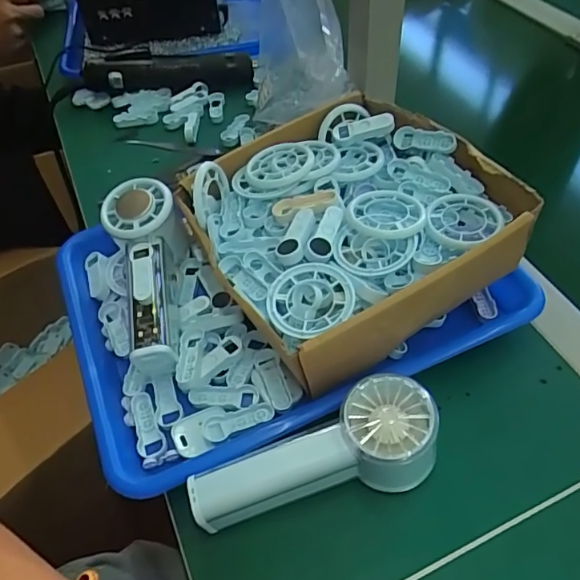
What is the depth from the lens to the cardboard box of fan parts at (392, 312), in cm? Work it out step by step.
Edge pixels: (235, 301), (470, 142)
True size across the line of sight ≈ 22.1 cm
Apparent size = √((470 − 235)² + (301 − 142)²) = 284 px
Focal length ≈ 520 px
Depth = focal length × true size ÷ apparent size = 520 × 22.1 ÷ 284 = 40.5 cm
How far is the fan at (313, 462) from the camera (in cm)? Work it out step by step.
Edge pixels: (188, 478), (439, 422)
True size across the line of sight ≈ 15.7 cm
Apparent size = √((439 − 188)² + (478 − 422)²) = 257 px
Depth = focal length × true size ÷ apparent size = 520 × 15.7 ÷ 257 = 31.8 cm
